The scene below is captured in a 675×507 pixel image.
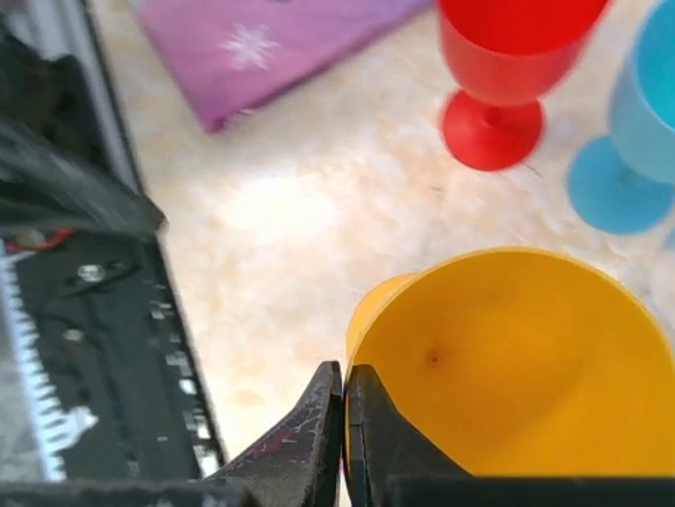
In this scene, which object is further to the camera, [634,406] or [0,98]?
[0,98]

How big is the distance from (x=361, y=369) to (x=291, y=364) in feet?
0.95

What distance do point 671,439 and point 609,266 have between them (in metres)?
0.28

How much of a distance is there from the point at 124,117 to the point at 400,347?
39.1 centimetres

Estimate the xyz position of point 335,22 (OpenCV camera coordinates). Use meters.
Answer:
(-0.001, -0.173, 0.446)

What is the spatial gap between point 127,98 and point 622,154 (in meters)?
0.38

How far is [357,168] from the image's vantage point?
439mm

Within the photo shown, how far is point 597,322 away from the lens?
0.15 m

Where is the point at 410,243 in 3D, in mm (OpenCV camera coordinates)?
(53, -7, 419)

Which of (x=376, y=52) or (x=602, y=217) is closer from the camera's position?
(x=602, y=217)

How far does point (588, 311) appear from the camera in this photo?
147 mm

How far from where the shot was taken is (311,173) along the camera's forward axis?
445 millimetres

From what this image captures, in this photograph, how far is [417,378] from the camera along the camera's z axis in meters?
0.18

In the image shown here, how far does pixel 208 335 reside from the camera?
0.43 m

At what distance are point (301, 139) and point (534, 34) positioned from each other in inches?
7.44

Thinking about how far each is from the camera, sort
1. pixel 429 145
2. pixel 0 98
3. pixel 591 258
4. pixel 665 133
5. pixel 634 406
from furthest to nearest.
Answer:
pixel 429 145, pixel 591 258, pixel 665 133, pixel 0 98, pixel 634 406

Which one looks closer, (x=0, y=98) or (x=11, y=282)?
(x=0, y=98)

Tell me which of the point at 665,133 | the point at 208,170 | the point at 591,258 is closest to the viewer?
the point at 665,133

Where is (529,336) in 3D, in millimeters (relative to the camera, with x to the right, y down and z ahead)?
(58, 25, 169)

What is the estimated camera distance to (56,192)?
0.15m

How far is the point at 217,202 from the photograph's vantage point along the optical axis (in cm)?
45.5

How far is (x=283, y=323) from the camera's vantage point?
424 millimetres

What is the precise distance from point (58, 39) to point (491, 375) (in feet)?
1.62
